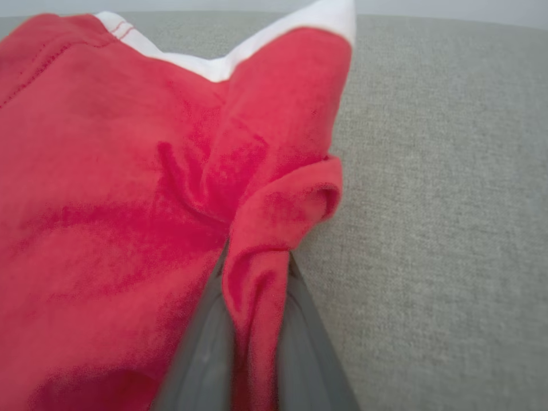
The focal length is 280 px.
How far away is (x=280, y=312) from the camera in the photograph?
69mm

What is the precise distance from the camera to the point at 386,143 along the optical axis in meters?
0.14

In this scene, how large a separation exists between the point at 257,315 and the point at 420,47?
0.669ft

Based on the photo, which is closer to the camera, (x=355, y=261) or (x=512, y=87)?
(x=355, y=261)

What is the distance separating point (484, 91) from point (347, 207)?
0.11m

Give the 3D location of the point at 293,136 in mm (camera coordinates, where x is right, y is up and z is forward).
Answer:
(6, 22, 92)

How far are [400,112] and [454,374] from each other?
12.2cm

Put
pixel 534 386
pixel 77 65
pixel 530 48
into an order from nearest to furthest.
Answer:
pixel 534 386 < pixel 77 65 < pixel 530 48

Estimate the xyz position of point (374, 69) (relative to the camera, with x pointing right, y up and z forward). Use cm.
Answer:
(6.1, 8.2, 17.8)

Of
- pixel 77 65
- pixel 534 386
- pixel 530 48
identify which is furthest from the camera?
pixel 530 48

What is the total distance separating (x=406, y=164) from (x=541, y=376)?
0.09 meters

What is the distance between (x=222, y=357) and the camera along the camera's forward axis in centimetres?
5.8

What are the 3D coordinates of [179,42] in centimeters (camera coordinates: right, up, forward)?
(-7.4, 12.7, 22.6)

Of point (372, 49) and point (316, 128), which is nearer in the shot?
point (316, 128)

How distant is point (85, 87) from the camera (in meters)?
0.12

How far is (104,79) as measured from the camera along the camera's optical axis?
12.7 cm

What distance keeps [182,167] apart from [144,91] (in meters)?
0.05

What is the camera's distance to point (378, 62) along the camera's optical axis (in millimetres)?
183

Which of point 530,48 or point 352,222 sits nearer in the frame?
point 352,222

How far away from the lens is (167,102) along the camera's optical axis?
13.1cm

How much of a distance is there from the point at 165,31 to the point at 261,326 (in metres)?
0.26

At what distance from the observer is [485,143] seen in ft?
0.45

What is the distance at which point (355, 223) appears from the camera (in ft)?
0.38
